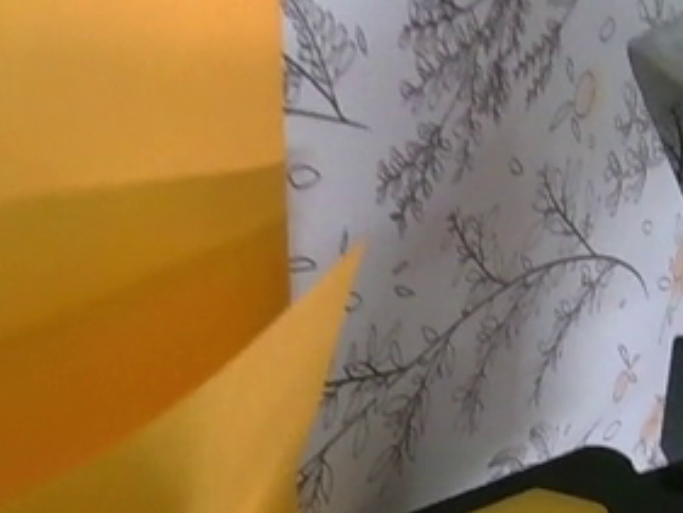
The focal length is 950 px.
The point at (674, 492) is at a depth of 13.8 cm.
Comparing the point at (171, 329) with the point at (526, 455), the nearer to the camera is the point at (171, 329).
Seen from the camera, the point at (589, 207) lies at a depth of 20.6 cm.
The point at (586, 463) sits 14.2 cm from the camera.
